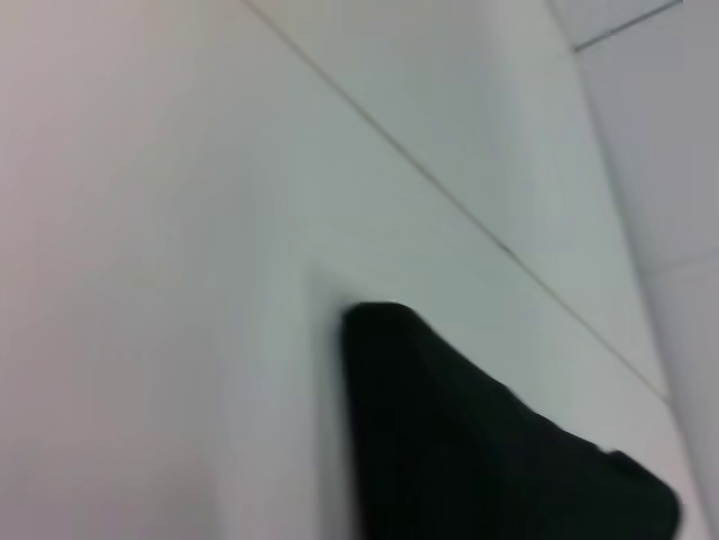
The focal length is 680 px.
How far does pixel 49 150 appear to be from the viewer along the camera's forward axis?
0.179 metres

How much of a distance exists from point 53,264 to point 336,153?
165mm

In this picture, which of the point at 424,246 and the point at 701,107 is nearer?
the point at 424,246

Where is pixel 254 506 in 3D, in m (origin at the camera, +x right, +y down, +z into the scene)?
(-0.028, 0.067, 0.197)

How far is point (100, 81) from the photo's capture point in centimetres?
20.2

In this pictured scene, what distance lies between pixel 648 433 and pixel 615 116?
1.509 ft

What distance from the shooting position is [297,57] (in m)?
0.309

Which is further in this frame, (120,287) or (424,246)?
(424,246)

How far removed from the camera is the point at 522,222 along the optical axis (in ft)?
1.710

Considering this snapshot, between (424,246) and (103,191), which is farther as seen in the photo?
(424,246)

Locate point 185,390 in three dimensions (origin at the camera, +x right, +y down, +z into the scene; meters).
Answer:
(-0.046, 0.032, 0.190)

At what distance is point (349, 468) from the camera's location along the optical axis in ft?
0.791

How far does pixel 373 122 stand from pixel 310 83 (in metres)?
0.054

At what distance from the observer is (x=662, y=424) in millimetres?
705

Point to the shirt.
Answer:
(472, 450)

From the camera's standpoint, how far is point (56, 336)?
163mm

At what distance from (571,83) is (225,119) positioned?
748 millimetres

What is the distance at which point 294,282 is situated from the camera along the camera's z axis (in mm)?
250
